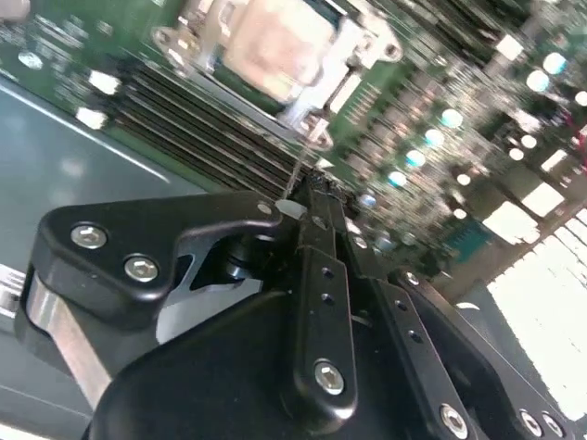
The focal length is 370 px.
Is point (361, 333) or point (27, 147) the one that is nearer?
point (361, 333)

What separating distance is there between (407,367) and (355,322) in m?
0.020

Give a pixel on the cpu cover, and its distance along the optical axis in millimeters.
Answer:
[359,42], 169 millimeters

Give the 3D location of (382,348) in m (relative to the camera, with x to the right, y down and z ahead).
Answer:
(0.020, 0.029, 0.082)

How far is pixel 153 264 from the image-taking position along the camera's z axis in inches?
2.82

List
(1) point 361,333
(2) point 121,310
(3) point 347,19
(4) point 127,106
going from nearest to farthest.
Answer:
(2) point 121,310
(1) point 361,333
(3) point 347,19
(4) point 127,106

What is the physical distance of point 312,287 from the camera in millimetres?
83

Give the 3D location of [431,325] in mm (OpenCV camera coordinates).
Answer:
(38, 29, 102)

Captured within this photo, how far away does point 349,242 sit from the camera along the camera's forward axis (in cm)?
12.3

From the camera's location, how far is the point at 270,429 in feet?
0.188

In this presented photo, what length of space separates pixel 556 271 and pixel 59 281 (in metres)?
0.201

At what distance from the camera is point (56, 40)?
17.6 centimetres

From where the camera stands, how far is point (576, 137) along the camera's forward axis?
7.17 inches

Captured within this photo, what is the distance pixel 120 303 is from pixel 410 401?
0.182 ft

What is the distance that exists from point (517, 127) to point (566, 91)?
0.088 feet

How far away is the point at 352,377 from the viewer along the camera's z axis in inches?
2.55

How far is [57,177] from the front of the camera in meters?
0.162

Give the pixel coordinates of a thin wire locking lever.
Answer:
(294,182)

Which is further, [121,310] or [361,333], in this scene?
[361,333]
